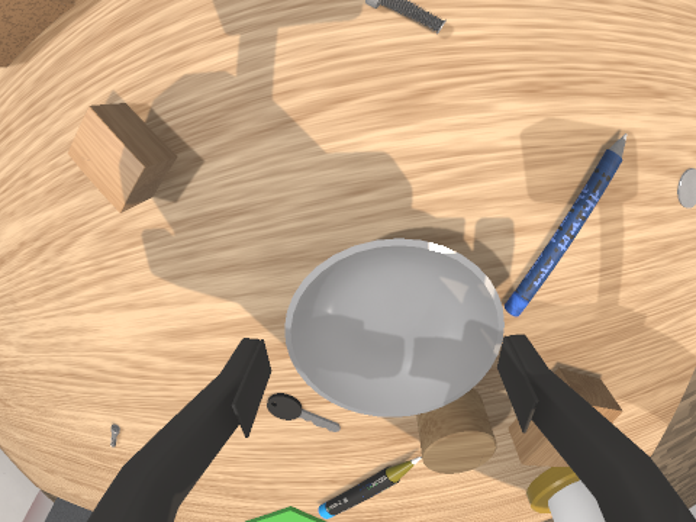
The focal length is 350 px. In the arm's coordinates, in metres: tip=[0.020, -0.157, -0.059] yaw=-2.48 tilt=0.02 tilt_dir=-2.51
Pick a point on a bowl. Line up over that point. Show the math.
Bowl: at (395, 328)
Going straight down, the gripper lands at: (382, 312)
Error right in the picture ≈ 0.006 m
Error up in the picture ≈ -0.010 m
Picture right, in the arm's axes = (cos(yaw), sin(yaw)) = (cos(-2.48), sin(-2.48)) = (-0.789, -0.614)
Picture up, in the arm's axes = (-sin(yaw), cos(yaw)) = (0.614, -0.789)
Move = error right * picture right + error up * picture up = 0.006 * (-0.789, -0.614) + (-0.010) * (0.614, -0.789) = (-0.011, 0.004) m
Goal = tip + move = (0.020, -0.157) + (-0.011, 0.004) = (0.009, -0.153) m
Distance to move = sqrt((-0.011)^2 + 0.004^2) = 0.012 m
Already lined up (within 0.02 m)? 0.012 < 0.02, so yes
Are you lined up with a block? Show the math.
Block: at (121, 154)
Going straight down, the gripper lands at: (382, 312)
Error right in the picture ≈ -0.114 m
Error up in the picture ≈ 0.093 m
Picture right, in the arm's axes = (cos(yaw), sin(yaw)) = (cos(-2.48), sin(-2.48)) = (-0.789, -0.614)
Picture up, in the arm's axes = (-sin(yaw), cos(yaw)) = (0.614, -0.789)
Move = error right * picture right + error up * picture up = -0.114 * (-0.789, -0.614) + 0.093 * (0.614, -0.789) = (0.147, -0.003) m
Goal = tip + move = (0.020, -0.157) + (0.147, -0.003) = (0.167, -0.160) m
Distance to move = sqrt(0.147^2 + (-0.003)^2) = 0.147 m
Lined up (within 0.02 m)? 0.147 >= 0.02, so no
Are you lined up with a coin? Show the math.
Coin: at (689, 187)
Going straight down, the gripper lands at: (382, 312)
Error right in the picture ≈ 0.190 m
Error up in the picture ≈ 0.075 m
Picture right, in the arm's axes = (cos(yaw), sin(yaw)) = (cos(-2.48), sin(-2.48)) = (-0.789, -0.614)
Picture up, in the arm's axes = (-sin(yaw), cos(yaw)) = (0.614, -0.789)
Move = error right * picture right + error up * picture up = 0.190 * (-0.789, -0.614) + 0.075 * (0.614, -0.789) = (-0.104, -0.176) m
Goal = tip + move = (0.020, -0.157) + (-0.104, -0.176) = (-0.084, -0.333) m
Distance to move = sqrt((-0.104)^2 + (-0.176)^2) = 0.204 m
Lined up (within 0.02 m)? 0.204 >= 0.02, so no
